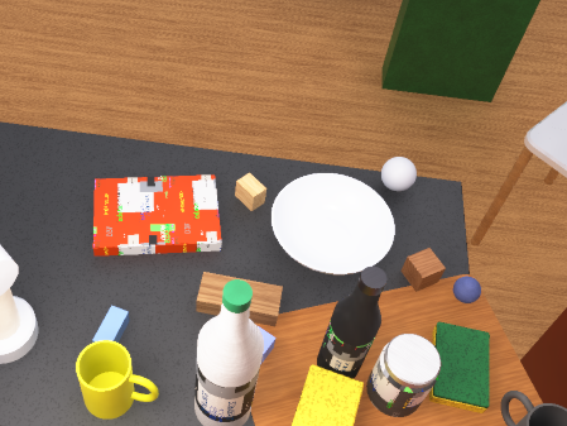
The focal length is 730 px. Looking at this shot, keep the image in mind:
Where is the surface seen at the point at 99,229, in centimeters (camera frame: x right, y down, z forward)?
(-28.1, 2.5, 109.2)

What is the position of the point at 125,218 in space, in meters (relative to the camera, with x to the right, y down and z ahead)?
(-0.244, 0.008, 1.110)

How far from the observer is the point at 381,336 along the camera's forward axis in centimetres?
106.8

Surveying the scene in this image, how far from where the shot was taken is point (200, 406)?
0.919 m

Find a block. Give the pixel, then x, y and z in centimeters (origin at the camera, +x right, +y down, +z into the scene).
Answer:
[260,300], at (-3.3, 12.4, 104.2)

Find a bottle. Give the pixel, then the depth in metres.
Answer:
[354,325], 0.897 metres

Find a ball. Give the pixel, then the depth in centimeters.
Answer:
(466, 290), 109.1 centimeters

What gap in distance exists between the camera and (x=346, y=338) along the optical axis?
91.5 centimetres

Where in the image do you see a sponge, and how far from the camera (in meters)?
(462, 368), 1.026 meters

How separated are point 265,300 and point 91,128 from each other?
1.490 metres

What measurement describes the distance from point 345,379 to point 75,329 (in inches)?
15.06

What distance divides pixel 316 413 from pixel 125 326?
0.293m

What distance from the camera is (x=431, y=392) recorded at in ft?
3.328

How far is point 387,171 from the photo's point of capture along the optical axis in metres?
1.202

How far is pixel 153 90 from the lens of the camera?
2.479m

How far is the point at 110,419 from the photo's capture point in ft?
3.102

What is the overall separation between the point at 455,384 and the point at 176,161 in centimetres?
56.1

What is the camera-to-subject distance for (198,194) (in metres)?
1.154
